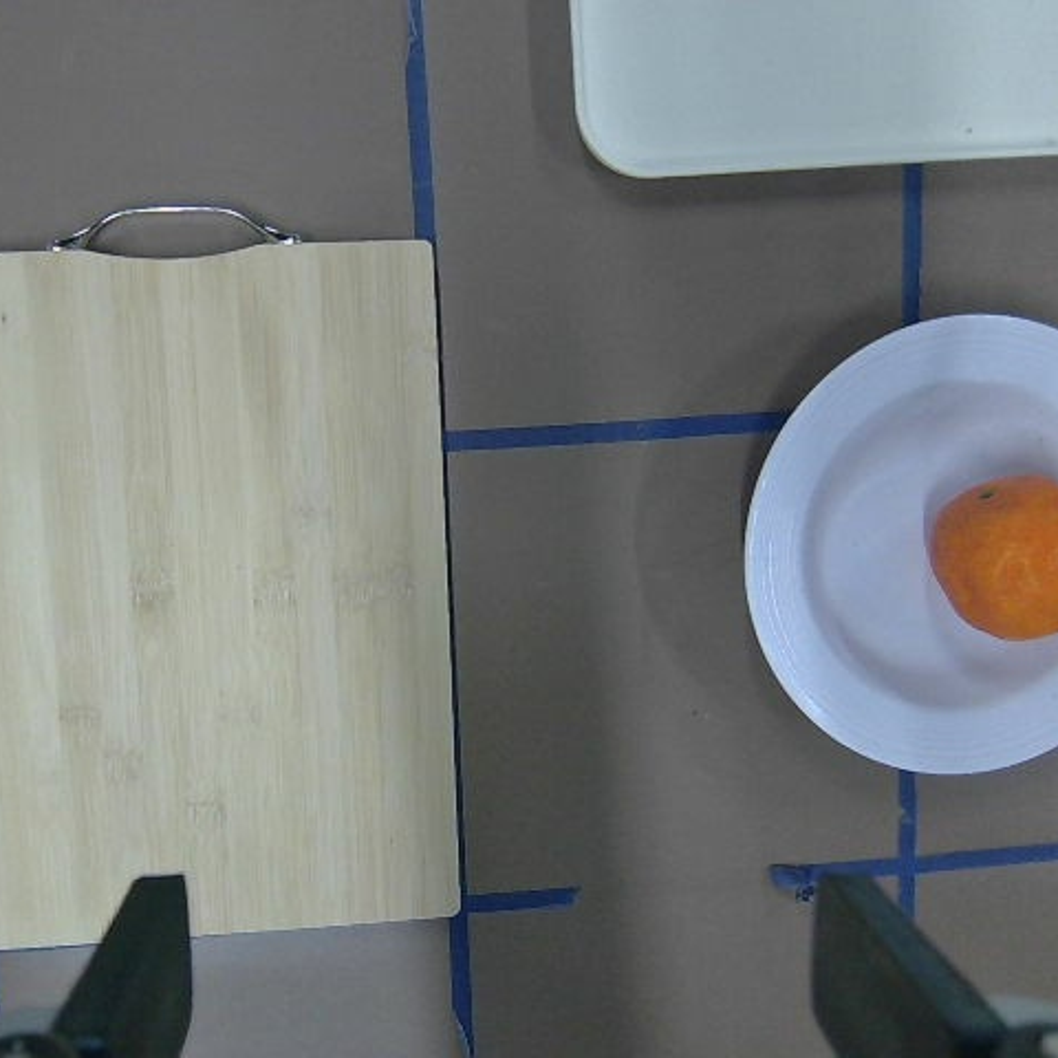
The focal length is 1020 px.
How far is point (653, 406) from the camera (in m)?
0.507
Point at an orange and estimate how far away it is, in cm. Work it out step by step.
Location: (1021, 560)
Endpoints: (983, 482), (1057, 630)
Size in the image = √((1057 - 983)² + (630 - 482)²) = 165 px
Real size ≈ 7.6 cm
Distance from the camera = focal length × real size / size in the image = 1020 × 7.6 / 165 = 47.0 cm
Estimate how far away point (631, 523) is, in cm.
51.3
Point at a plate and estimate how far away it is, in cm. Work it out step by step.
Location: (953, 402)
Endpoints: (929, 322), (929, 772)
Size in the image = 772 - 322 = 450 px
Real size ≈ 22.1 cm
Distance from the camera = focal length × real size / size in the image = 1020 × 22.1 / 450 = 50.1 cm
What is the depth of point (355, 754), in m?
0.506
